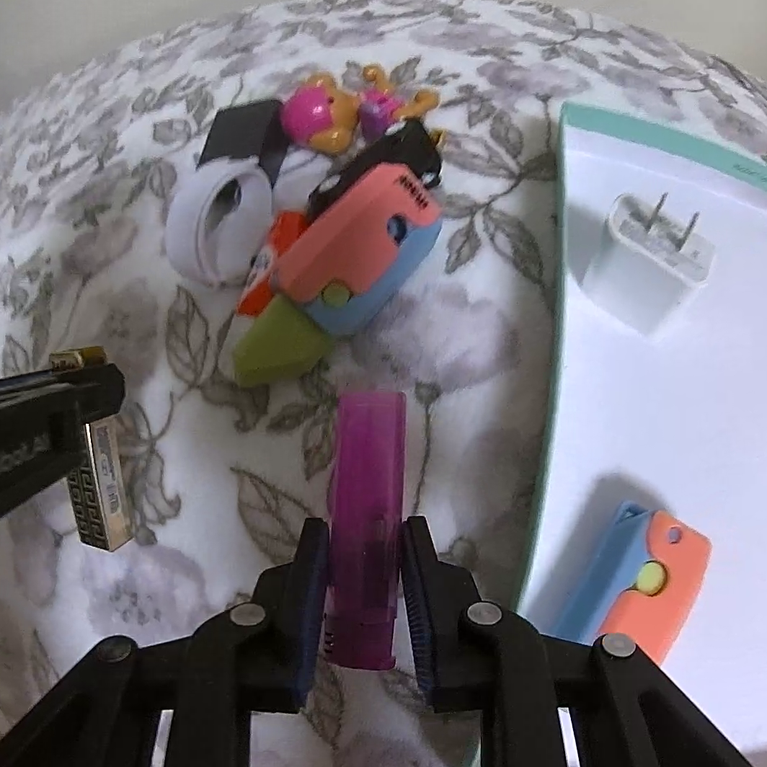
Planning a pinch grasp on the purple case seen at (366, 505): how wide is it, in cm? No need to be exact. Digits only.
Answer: 2
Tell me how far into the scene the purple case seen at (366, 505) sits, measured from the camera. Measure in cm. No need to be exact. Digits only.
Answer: 12
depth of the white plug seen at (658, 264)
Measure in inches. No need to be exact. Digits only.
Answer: 5
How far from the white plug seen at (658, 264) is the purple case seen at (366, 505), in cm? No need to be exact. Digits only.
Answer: 12
